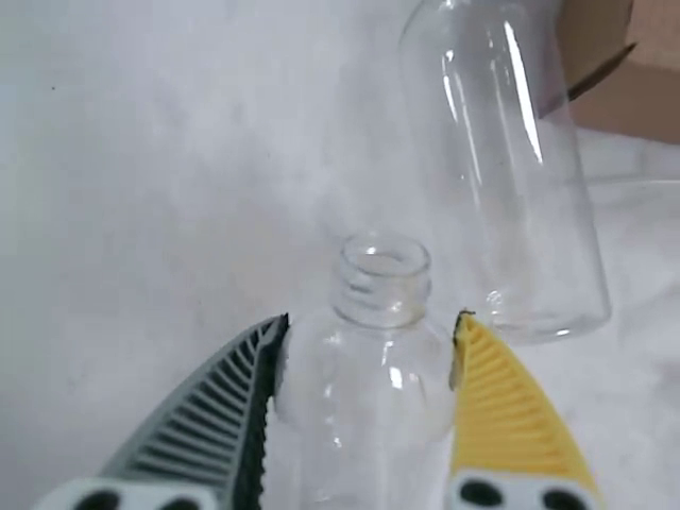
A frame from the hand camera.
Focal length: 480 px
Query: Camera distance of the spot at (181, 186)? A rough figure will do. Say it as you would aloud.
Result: Sixteen centimetres.
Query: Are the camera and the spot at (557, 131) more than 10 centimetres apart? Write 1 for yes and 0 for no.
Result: 1
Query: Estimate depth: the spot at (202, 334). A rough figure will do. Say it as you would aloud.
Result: Sixteen centimetres.
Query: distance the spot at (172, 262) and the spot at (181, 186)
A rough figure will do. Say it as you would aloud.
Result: Three centimetres.
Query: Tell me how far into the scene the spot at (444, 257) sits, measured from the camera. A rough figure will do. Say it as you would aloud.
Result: Sixteen centimetres.
